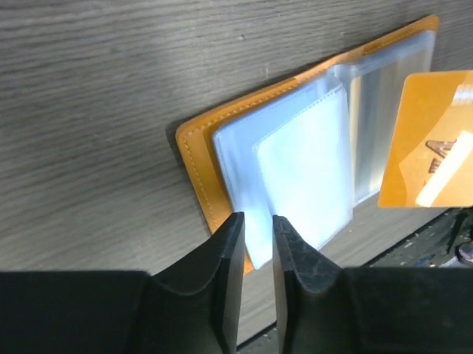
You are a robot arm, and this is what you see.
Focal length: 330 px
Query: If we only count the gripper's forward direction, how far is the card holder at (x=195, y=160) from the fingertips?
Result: About 1.0 centimetres, forward only.
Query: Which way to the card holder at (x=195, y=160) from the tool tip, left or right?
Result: I'm going with left.
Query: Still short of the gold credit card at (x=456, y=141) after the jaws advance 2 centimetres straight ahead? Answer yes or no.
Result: Yes
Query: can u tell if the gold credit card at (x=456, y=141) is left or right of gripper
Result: Looks like right.
